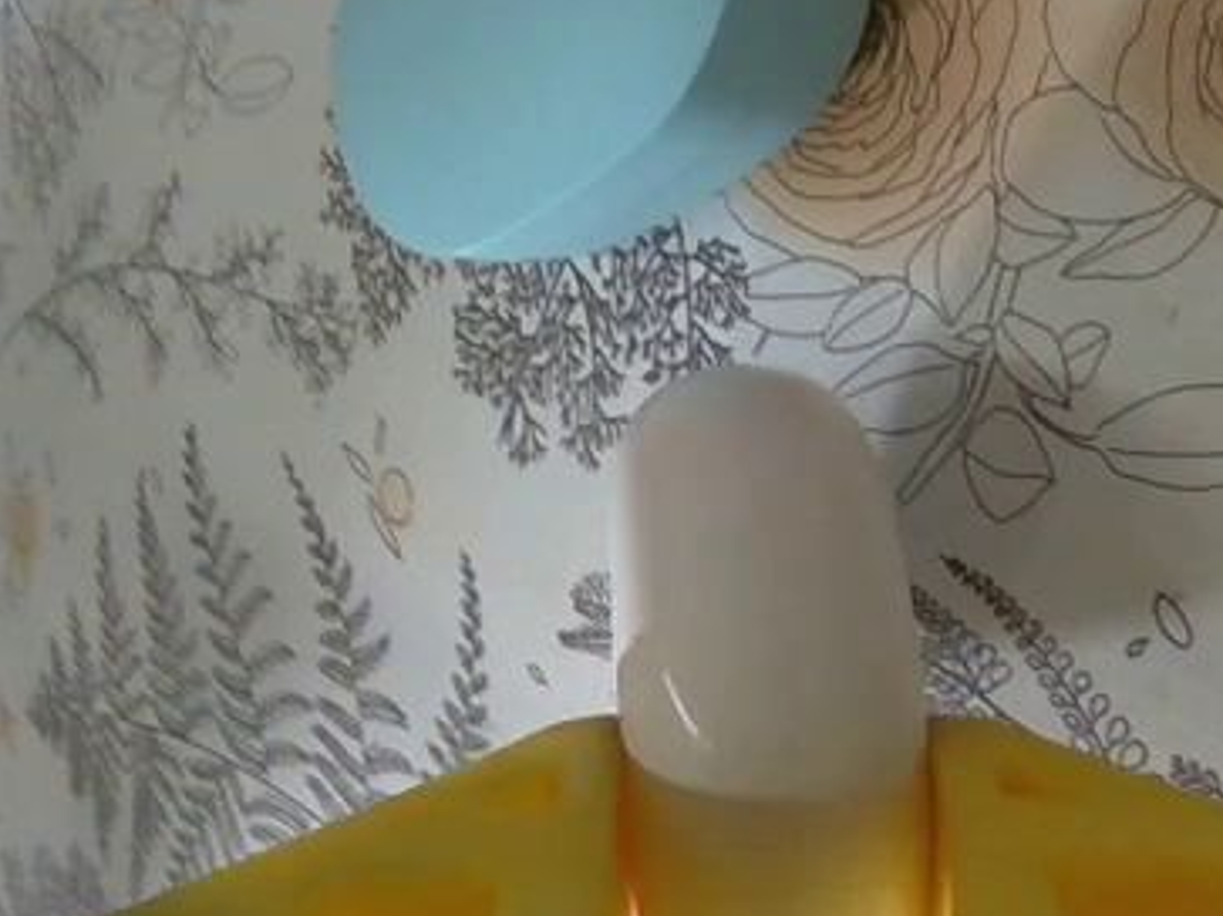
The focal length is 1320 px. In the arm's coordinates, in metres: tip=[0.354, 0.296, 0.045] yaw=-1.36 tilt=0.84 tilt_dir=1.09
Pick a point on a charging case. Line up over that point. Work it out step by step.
Charging case: at (759, 628)
Where the gripper would land: (777, 789)
Error right in the picture ≈ 0.007 m
Error up in the picture ≈ 0.014 m
Picture right, in the arm's axes = (cos(yaw), sin(yaw)) = (cos(-1.36), sin(-1.36)) = (0.209, -0.978)
Picture up, in the arm's axes = (-sin(yaw), cos(yaw)) = (0.978, 0.209)
Move = error right × picture right + error up × picture up = 0.007 × (0.209, -0.978) + 0.014 × (0.978, 0.209) = (0.015, -0.004) m
Goal = tip + move = (0.354, 0.296) + (0.015, -0.004) = (0.369, 0.292) m
Length of the move = √(0.015² + (-0.004)²) = 0.016 m
Lined up to begin with (within 0.02 m)? 0.016 < 0.02, so yes
